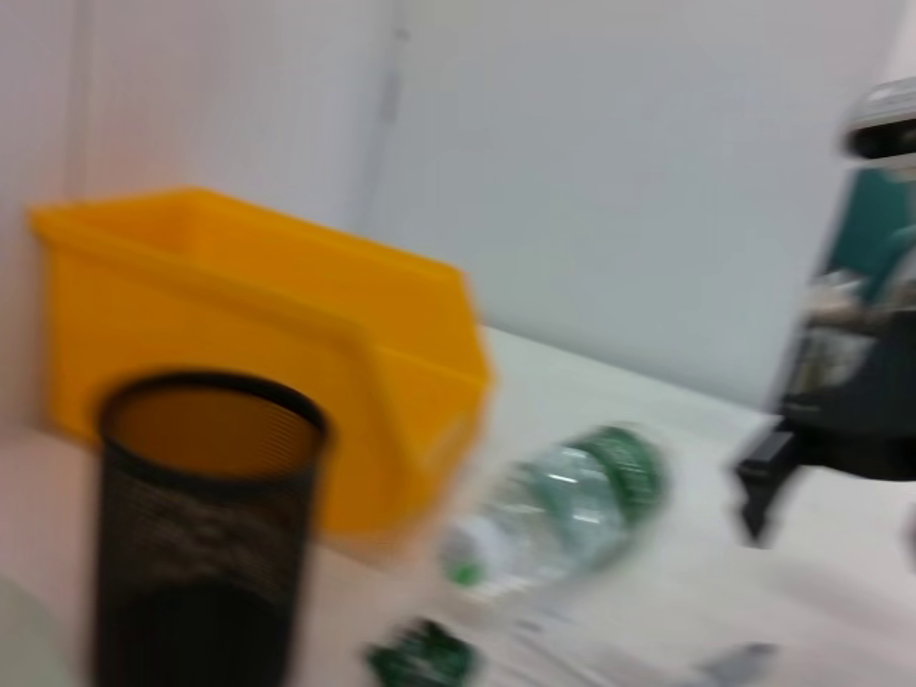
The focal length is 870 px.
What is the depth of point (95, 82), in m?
0.45
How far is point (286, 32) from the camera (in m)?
0.61
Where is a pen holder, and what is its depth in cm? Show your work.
Pixel: (205, 537)
Edge pixels: (98, 527), (309, 535)
Size in pixels = sqrt((309 - 98)^2 + (535 - 527)^2) = 211 px
Physical size: about 7.0 cm
Depth = focal length * physical size / size in pixels = 870 * 7.0 / 211 = 28.9 cm
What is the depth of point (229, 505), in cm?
28.1
